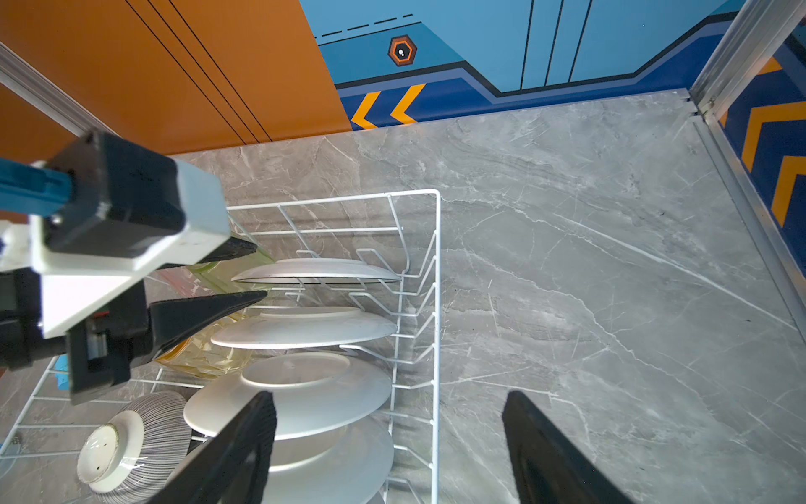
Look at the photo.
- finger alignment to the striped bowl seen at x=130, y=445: Left by 273 mm / down by 223 mm
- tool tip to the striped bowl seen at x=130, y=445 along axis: 116 mm
